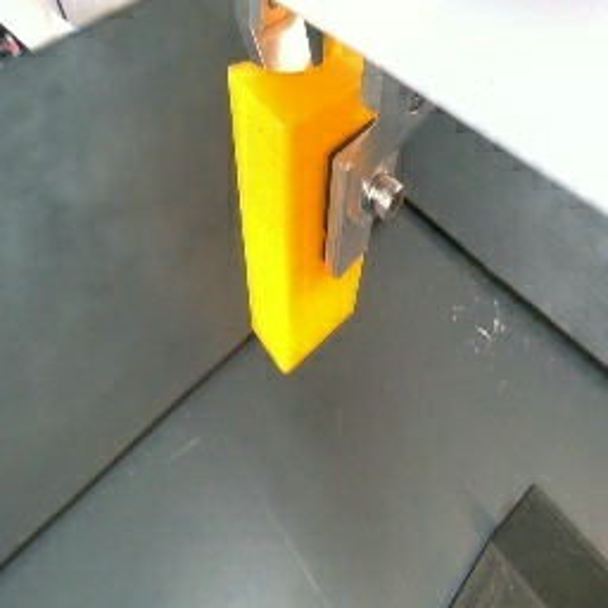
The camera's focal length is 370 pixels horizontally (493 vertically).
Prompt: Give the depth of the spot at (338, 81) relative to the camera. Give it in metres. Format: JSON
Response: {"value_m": 0.110}

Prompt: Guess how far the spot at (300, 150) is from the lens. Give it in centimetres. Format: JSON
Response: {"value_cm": 10.9}

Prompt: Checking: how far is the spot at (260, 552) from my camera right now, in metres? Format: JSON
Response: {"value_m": 0.256}

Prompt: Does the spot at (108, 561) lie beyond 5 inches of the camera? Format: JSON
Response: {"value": true}

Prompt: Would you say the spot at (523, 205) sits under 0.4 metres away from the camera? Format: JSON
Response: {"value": true}

